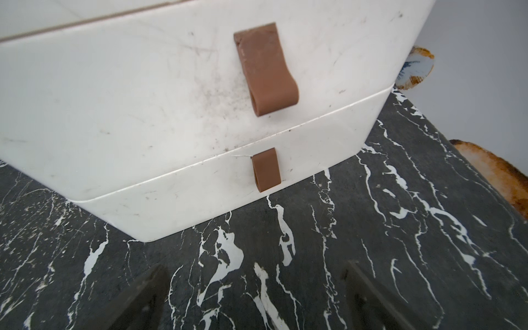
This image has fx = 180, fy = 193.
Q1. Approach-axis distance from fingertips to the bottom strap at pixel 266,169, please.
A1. Still 73 mm.

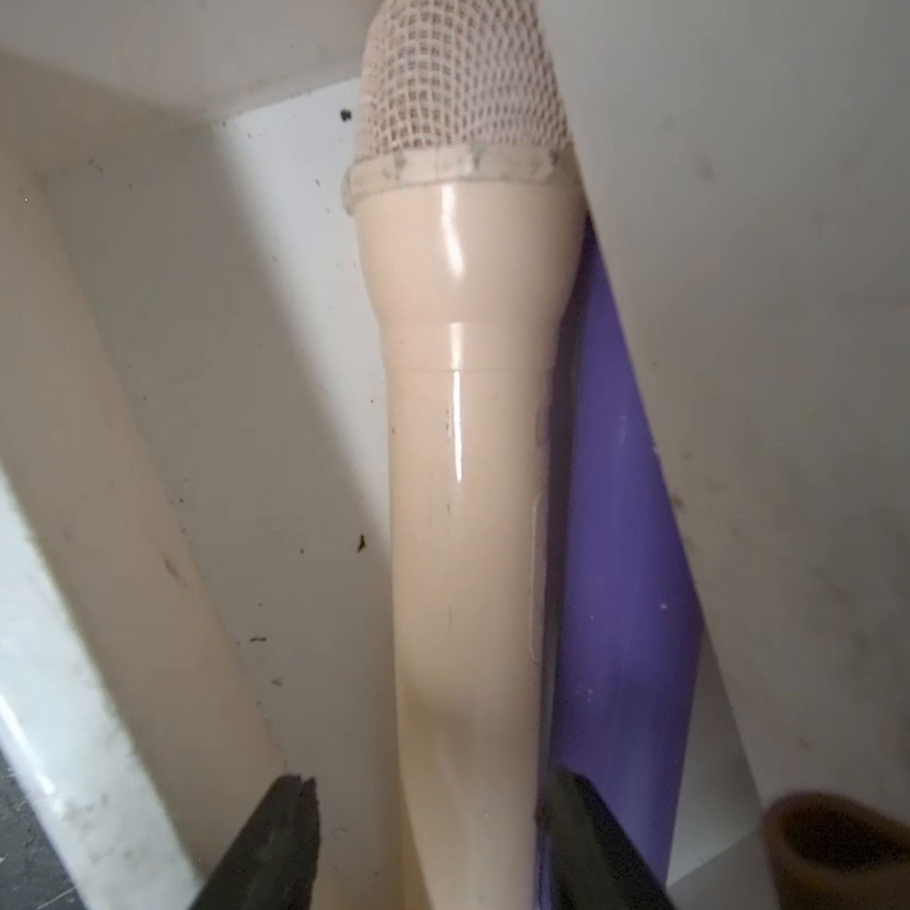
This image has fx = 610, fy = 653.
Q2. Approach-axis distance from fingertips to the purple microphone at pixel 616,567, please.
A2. Still 33 mm.

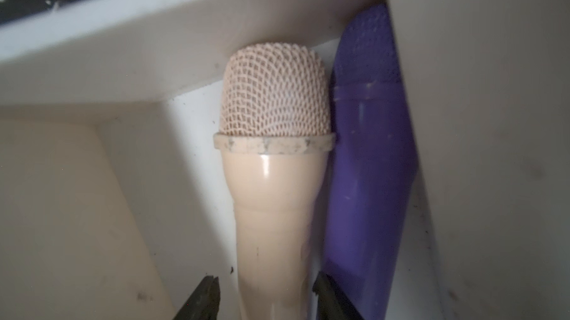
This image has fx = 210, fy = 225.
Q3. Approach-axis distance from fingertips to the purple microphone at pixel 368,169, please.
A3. Still 12 mm.

